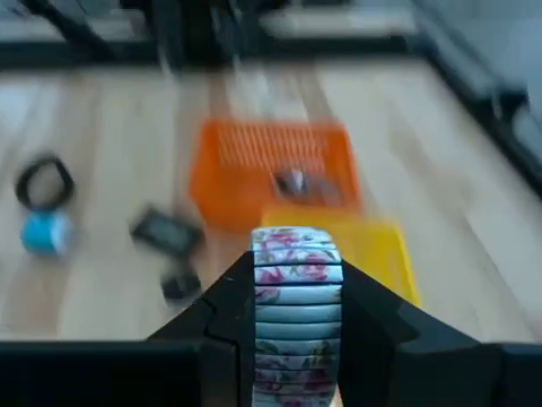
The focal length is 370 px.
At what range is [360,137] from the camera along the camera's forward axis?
47.2 cm

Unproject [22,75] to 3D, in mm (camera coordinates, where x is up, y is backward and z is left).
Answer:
(187, -518, 364)

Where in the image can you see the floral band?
(297, 300)

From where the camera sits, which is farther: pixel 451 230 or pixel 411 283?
pixel 451 230

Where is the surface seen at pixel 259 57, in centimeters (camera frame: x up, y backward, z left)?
(23.0, -57.6, 1.9)

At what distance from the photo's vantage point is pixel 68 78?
1.703ft

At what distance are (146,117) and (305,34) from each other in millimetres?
311

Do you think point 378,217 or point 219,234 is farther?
point 378,217

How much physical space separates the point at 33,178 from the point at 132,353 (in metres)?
0.432

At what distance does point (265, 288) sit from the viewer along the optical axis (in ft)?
0.277

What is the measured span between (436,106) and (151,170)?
15.80 inches

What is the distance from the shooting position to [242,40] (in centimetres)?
55.0

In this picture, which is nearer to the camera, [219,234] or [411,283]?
[411,283]

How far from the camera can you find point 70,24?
0.488m

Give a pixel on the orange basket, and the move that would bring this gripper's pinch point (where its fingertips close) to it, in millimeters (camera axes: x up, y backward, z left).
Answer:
(272, 170), offset (56, -306, 5)

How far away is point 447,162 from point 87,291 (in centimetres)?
41.7

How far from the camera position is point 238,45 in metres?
0.553

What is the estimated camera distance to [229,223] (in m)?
0.351

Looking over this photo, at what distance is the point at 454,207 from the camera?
404mm
